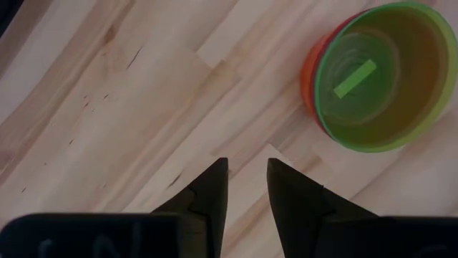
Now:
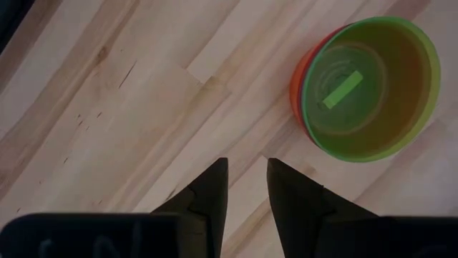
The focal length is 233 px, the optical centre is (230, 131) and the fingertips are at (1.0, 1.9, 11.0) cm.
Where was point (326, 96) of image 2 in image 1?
[337, 84]
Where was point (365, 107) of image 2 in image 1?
[376, 97]
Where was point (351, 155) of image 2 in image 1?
[362, 144]
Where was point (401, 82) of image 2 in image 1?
[415, 71]
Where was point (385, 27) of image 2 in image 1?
[402, 13]
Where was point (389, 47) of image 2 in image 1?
[406, 35]
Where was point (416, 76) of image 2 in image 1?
[432, 65]
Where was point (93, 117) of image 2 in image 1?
[99, 99]
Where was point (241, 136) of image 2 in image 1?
[248, 124]
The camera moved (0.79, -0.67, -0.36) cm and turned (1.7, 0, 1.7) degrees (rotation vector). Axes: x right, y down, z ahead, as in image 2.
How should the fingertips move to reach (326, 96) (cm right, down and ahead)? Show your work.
Same point in image 1: (337, 84)
Lens distortion: small
With the camera's turn undone = (337, 84) rotated by (-1.7, 0, -1.7) degrees = (335, 88)
Shift in x = 335 - 326 = 9 px, too small to triangulate
Depth by eye ≈ 23.4 cm
Right of the camera = (x - centre x) · depth / focal length = (326 - 230) · 23.4 / 233 = 9.6 cm
Down from the camera = (y - centre y) · depth / focal length = (96 - 131) · 23.4 / 233 = -3.5 cm
From the fingertips = (right, down, depth) - fingertips = (9.6, -3.5, 23.4) - (1.0, 1.9, 11.0) = (8.6, -5.4, 12.4) cm
If I closed now, would that point be between the fingertips? no
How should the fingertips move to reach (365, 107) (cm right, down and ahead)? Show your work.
Same point in image 1: (376, 97)
Lens distortion: small
With the camera's turn undone = (376, 97) rotated by (-1.7, 0, -1.7) degrees = (374, 100)
Shift in x = 374 - 365 = 9 px, too small to triangulate
Depth by eye ≈ 24.2 cm
Right of the camera ≈ 14.2 cm
Down from the camera ≈ -2.5 cm
From the fingertips = (right, down, depth) - fingertips = (14.2, -2.5, 24.2) - (1.0, 1.9, 11.0) = (13.2, -4.4, 13.2) cm
If I closed now, would that point be between the fingertips? no
